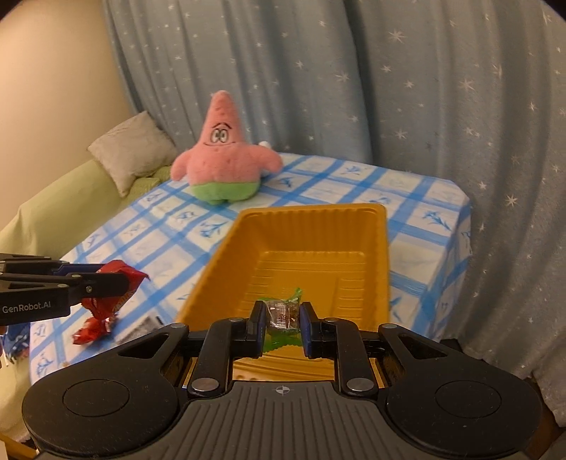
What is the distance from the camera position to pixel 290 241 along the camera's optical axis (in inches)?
15.83

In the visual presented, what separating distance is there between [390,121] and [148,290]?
667 millimetres

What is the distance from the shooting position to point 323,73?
1.736 ft

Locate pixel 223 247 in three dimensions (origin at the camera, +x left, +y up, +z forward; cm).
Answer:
(7.9, -0.4, 34.9)

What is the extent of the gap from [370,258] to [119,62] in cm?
180.7

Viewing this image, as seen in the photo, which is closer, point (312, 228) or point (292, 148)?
point (312, 228)

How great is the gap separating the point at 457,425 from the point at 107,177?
5.395 feet

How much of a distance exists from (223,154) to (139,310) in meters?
0.336

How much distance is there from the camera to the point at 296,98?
0.769m

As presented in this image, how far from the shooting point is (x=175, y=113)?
1.195 metres

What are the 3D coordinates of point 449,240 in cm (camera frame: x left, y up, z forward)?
(-26.1, 0.6, 35.6)

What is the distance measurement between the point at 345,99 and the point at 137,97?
1.464 meters

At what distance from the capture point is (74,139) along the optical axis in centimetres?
119.4

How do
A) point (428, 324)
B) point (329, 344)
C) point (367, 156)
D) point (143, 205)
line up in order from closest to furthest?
point (329, 344), point (428, 324), point (367, 156), point (143, 205)

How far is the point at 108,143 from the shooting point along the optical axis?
1.174 metres

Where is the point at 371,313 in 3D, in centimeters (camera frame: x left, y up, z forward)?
(-8.5, -6.5, 23.7)

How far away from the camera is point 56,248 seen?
3.544 ft

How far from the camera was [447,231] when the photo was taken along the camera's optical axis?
372 mm

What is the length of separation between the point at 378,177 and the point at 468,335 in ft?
2.420

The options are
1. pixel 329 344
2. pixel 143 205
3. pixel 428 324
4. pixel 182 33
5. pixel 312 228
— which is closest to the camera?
pixel 329 344

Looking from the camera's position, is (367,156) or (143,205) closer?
(367,156)

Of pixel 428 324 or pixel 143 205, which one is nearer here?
pixel 428 324

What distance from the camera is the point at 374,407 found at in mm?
48
